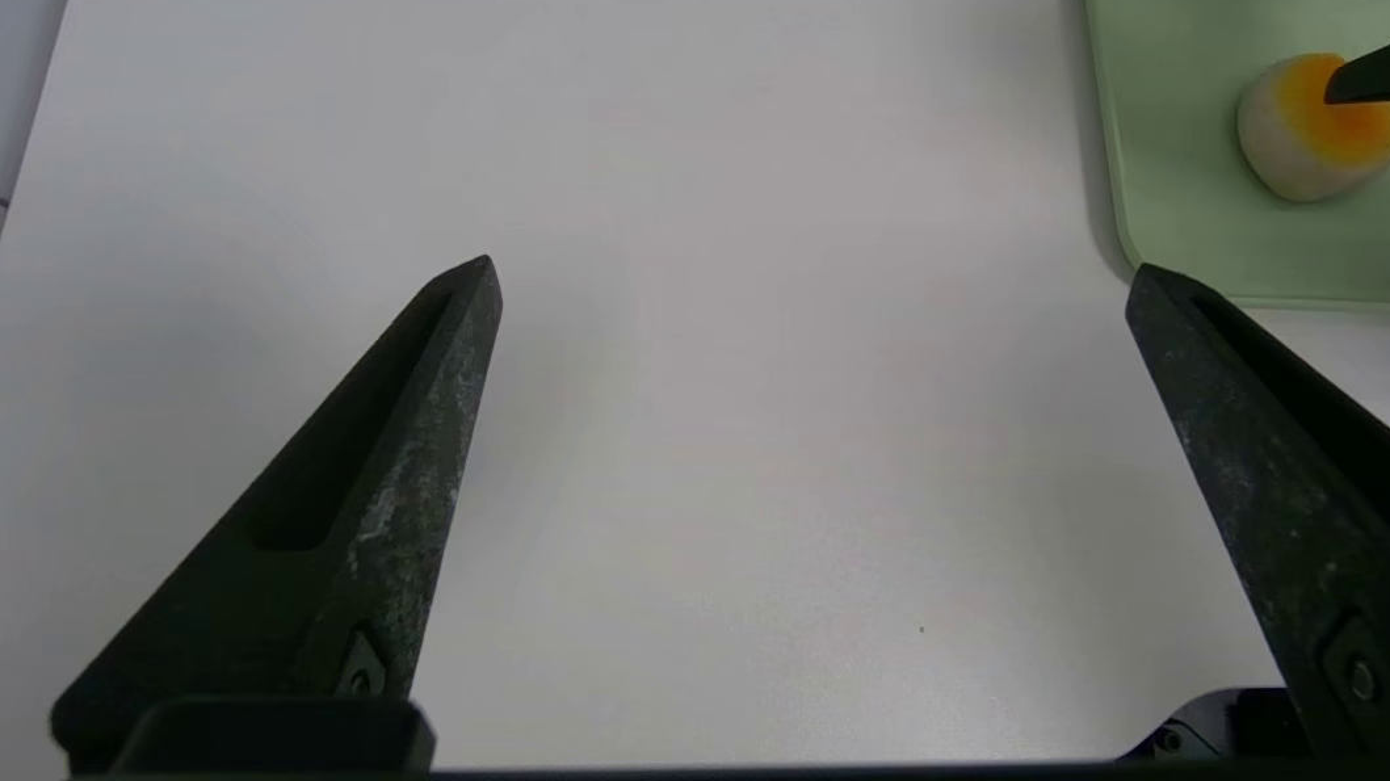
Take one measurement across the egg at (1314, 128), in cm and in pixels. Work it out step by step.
True size ≈ 6.1 cm
Endpoints: (1261, 75), (1366, 180)
Size in pixels = sqrt((1366 - 1261)^2 + (180 - 75)^2) = 148 px
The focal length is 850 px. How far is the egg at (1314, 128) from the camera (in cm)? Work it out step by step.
Depth = focal length * true size / size in pixels = 850 * 6.1 / 148 = 35.0 cm
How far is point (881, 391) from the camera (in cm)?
32.2
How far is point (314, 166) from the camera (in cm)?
32.3
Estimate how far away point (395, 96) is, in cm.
33.6
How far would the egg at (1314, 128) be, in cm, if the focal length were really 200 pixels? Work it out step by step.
Depth = focal length * true size / size in pixels = 200 * 6.1 / 148 = 8.2 cm
